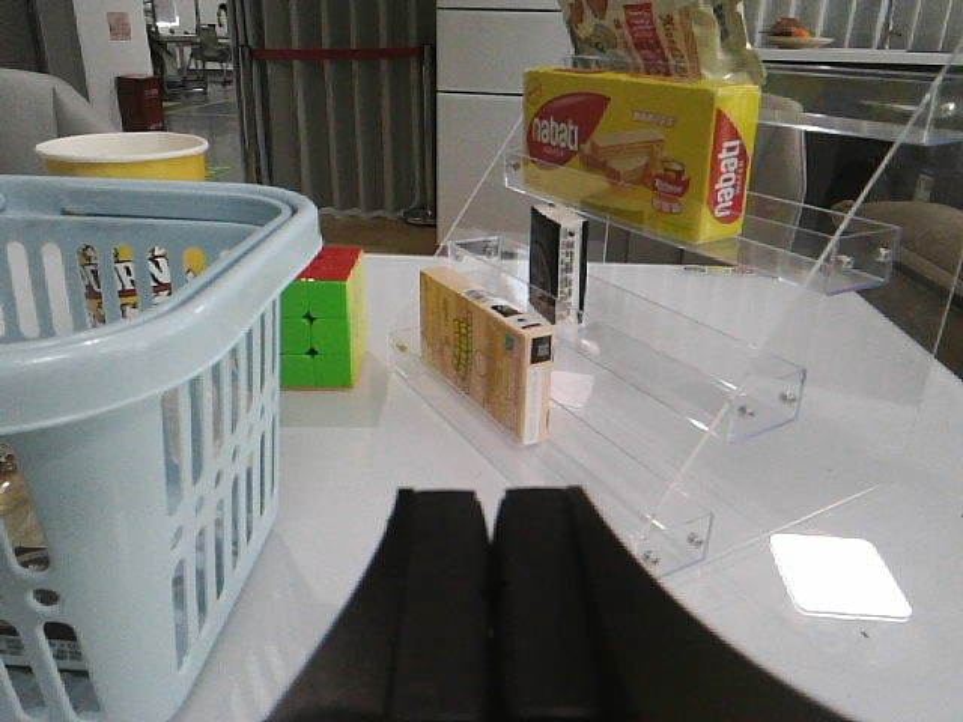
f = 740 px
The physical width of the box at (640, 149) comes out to 0.09 meters.
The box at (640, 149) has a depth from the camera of 0.48 meters.
